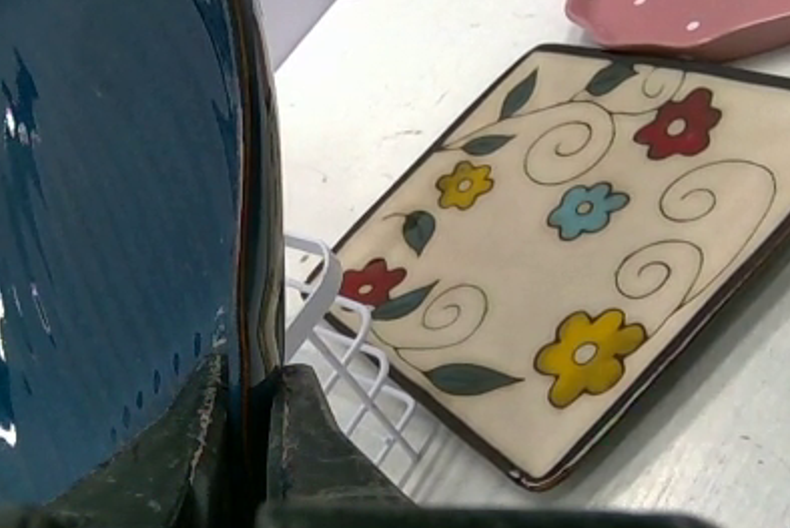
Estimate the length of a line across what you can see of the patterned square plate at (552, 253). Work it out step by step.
Physical size ≈ 21.0 cm
Opposite edges: (418, 395), (729, 68)
Size in the image = √((729 − 418)² + (395 − 68)²) = 451 px
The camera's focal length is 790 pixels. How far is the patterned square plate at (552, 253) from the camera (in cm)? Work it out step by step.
Distance = focal length × physical size / size in the image = 790 × 21.0 / 451 = 36.8 cm
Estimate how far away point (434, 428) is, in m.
0.37
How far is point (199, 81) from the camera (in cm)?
15.6
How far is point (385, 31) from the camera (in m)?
0.64
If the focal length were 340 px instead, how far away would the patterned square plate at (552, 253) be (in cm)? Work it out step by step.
Distance = focal length × physical size / size in the image = 340 × 21.0 / 451 = 15.8 cm
